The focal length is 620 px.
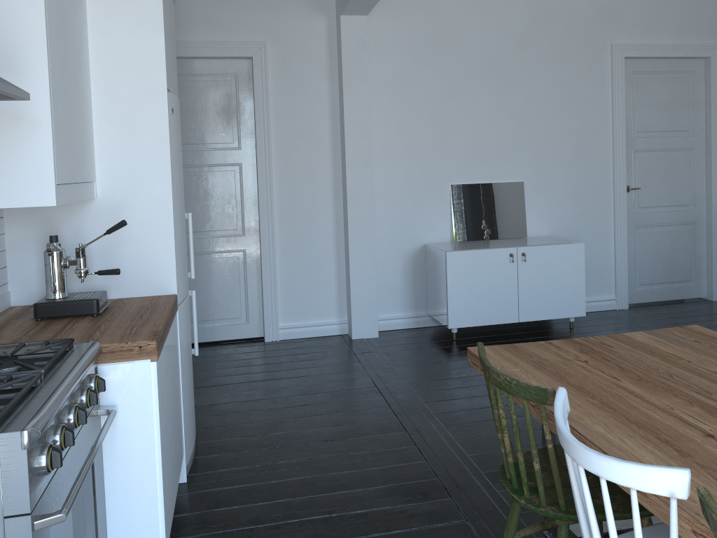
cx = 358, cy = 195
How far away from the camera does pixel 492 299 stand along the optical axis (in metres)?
4.95

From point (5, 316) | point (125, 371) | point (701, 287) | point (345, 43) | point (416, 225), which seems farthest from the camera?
point (701, 287)

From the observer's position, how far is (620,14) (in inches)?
224

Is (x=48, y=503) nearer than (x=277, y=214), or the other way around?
(x=48, y=503)

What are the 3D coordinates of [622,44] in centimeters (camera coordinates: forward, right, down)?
(569, 244, -139)

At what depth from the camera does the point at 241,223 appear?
16.8ft

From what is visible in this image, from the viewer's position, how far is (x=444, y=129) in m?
5.40

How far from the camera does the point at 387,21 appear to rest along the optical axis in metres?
5.26

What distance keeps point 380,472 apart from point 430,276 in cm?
252

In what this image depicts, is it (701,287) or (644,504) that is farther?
(701,287)

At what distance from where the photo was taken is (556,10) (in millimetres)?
5568

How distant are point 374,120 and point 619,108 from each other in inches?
91.7

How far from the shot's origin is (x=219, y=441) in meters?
3.26

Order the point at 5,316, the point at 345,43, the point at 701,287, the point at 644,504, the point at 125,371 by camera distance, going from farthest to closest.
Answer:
the point at 701,287 → the point at 345,43 → the point at 5,316 → the point at 125,371 → the point at 644,504

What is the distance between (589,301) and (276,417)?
11.2ft

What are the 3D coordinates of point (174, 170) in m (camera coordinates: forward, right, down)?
(2.87, -0.85, -0.12)

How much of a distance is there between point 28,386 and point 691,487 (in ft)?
5.08

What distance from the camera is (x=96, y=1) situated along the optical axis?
8.83ft

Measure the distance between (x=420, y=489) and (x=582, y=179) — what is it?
12.3ft

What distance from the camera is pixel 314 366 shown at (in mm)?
4442

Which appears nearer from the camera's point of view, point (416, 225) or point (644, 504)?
point (644, 504)

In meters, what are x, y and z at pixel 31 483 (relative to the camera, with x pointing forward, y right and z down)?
(1.33, -0.71, 0.62)

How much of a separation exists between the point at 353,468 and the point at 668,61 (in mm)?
4915
